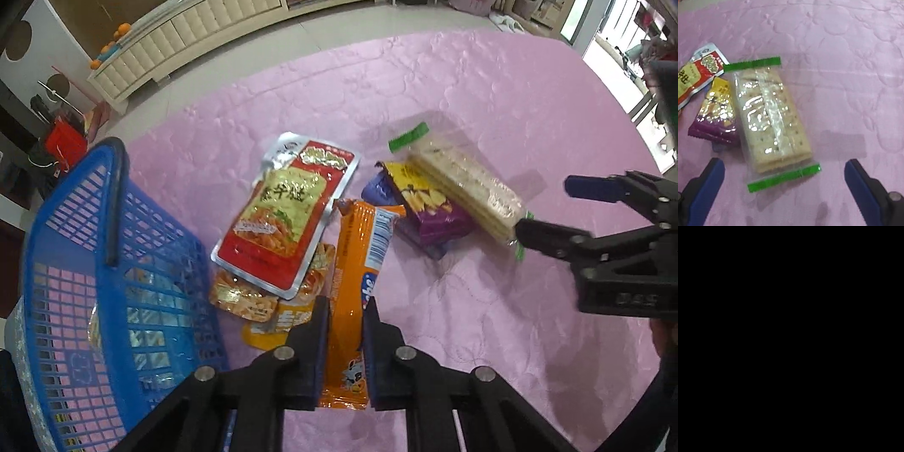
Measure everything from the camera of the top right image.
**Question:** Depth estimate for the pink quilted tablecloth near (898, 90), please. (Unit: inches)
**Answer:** The depth of the pink quilted tablecloth near (898, 90) is 6.6 in.

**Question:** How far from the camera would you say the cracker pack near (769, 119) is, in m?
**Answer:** The range from the camera to the cracker pack near (769, 119) is 0.164 m.

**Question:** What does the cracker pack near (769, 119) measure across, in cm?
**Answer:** To grasp the cracker pack near (769, 119), the gripper must open about 5.9 cm.

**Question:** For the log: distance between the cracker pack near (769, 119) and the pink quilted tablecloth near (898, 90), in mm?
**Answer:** The direct distance between the cracker pack near (769, 119) and the pink quilted tablecloth near (898, 90) works out to 147 mm.

